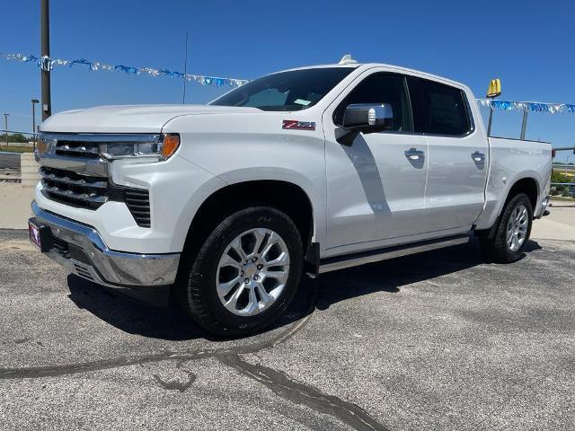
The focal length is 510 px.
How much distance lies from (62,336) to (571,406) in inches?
118

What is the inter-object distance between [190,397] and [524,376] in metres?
1.94

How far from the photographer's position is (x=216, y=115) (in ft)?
9.98

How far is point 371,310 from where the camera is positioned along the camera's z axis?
13.3 feet

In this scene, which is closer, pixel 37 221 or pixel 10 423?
pixel 10 423

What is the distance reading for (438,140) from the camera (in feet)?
14.8

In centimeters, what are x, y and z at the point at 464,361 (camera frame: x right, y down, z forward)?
(110, 91, 317)

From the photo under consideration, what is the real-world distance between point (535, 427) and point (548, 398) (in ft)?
1.18

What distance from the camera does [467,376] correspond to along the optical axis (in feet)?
9.72

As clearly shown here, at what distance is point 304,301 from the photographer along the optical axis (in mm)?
4180

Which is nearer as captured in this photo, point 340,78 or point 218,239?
point 218,239

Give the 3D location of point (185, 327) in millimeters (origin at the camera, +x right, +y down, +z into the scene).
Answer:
(-701, 769, 3492)

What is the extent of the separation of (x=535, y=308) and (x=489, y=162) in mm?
1548

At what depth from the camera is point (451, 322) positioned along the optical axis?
384cm

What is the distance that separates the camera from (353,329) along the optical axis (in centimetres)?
362

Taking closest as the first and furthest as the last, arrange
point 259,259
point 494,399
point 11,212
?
point 494,399 → point 259,259 → point 11,212

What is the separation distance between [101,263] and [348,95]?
6.98ft

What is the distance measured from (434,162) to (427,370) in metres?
2.03

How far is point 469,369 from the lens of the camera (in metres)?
3.06

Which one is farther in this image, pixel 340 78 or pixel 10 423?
pixel 340 78

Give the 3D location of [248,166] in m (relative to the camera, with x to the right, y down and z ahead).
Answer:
(-0.24, -0.30, 3.11)

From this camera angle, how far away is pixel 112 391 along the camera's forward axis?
8.50ft

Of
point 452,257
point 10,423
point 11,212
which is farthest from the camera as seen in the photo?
point 11,212
